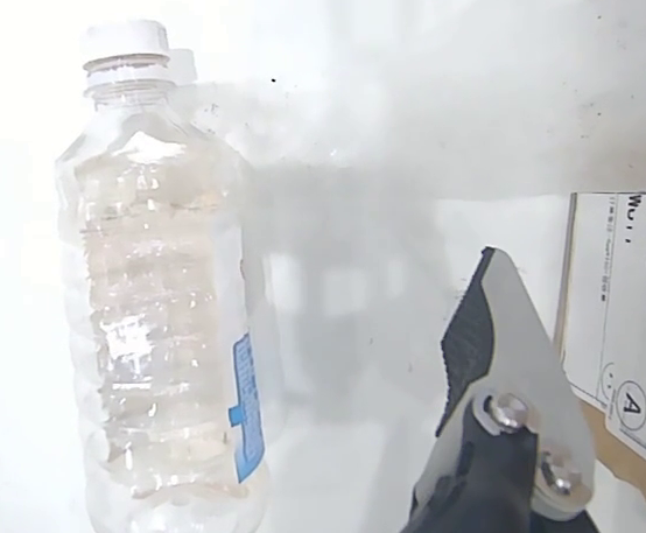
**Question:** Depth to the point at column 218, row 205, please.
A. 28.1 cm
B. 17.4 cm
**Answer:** B.

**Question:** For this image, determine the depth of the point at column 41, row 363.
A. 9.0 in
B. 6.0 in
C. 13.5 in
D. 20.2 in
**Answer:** A.

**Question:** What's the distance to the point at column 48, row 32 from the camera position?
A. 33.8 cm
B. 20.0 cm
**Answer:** B.

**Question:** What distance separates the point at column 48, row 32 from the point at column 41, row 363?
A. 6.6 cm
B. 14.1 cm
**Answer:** B.

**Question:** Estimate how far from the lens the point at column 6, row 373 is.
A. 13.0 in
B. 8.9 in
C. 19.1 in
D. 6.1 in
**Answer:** B.

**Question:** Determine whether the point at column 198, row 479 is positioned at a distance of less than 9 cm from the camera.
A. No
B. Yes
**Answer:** A.

